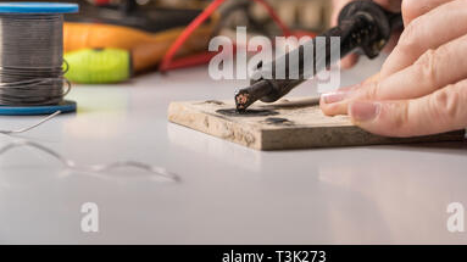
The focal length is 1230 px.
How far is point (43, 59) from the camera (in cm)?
56.9
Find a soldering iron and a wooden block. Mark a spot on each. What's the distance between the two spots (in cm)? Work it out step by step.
Soldering iron: pixel (350, 37), depth ~ 59.5 cm
Wooden block: pixel (281, 124), depth ~ 50.3 cm
Difference across the image ~ 5.2 cm
Depth difference = 59.5 - 50.3 = 9.2 cm
Total distance = sqrt(difference across the image**2 + depth difference**2) = sqrt(5.2**2 + 9.2**2) = 10.6 cm
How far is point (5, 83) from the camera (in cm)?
56.8
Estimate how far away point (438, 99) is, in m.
0.498
